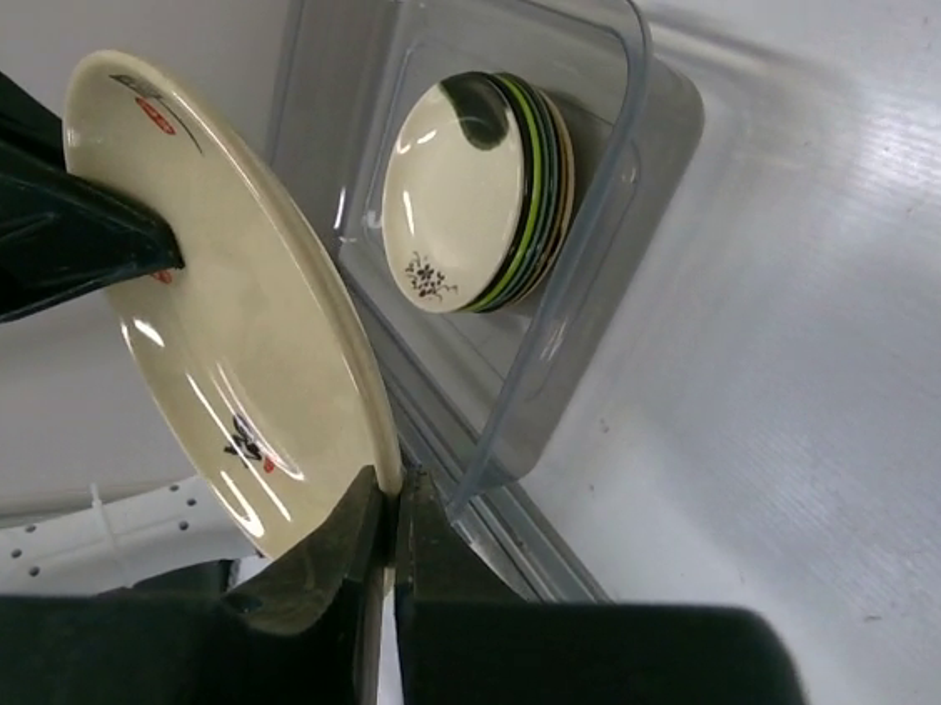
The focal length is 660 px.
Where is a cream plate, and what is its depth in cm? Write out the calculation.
Location: (457, 159)
Edges: (453, 77), (453, 309)
Size in the image = 309 - 77 = 232 px
Actual size ≈ 14.7 cm
Distance from the camera = focal length * actual size / size in the image = 660 * 14.7 / 232 = 41.8 cm
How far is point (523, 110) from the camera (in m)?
0.38
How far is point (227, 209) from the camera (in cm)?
16.2
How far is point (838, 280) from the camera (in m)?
0.28
